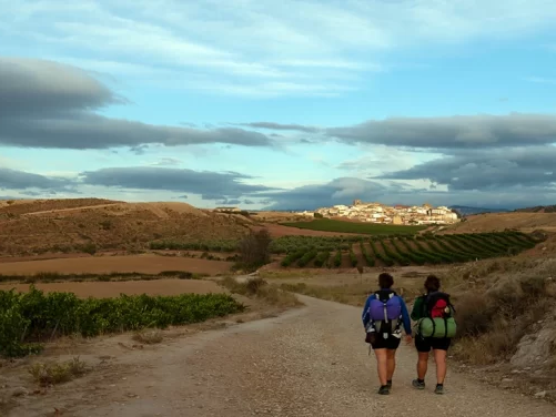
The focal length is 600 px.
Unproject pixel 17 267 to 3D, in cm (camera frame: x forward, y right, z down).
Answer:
(6586, -2856, 651)

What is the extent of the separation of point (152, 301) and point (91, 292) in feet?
67.2

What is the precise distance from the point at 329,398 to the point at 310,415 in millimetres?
1153

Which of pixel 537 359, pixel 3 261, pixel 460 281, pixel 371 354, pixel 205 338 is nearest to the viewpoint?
pixel 537 359

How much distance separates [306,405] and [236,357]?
527cm

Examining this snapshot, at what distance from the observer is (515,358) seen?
40.6ft

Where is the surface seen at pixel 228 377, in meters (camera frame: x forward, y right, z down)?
(11.71, -0.98, 3.32)

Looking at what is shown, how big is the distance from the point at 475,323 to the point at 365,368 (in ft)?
13.4

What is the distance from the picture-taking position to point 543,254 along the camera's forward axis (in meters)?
32.1

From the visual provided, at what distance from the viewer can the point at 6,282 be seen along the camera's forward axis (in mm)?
54672

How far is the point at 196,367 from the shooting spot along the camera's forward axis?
1277 cm

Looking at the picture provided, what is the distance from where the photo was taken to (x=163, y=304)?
24315mm

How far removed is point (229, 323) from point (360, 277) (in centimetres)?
4536

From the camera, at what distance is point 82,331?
58.6 ft

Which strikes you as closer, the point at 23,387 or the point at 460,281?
the point at 23,387

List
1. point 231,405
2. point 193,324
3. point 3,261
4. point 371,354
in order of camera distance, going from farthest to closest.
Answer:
1. point 3,261
2. point 193,324
3. point 371,354
4. point 231,405

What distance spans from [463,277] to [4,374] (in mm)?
25297

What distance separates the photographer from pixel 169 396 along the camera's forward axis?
9859mm

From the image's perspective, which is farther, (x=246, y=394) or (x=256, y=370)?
(x=256, y=370)

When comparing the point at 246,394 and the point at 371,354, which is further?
the point at 371,354

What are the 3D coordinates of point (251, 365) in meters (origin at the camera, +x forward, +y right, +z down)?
(13.26, -0.59, 3.49)

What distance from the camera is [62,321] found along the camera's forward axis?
56.7 ft

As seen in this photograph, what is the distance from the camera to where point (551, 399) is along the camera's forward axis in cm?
932
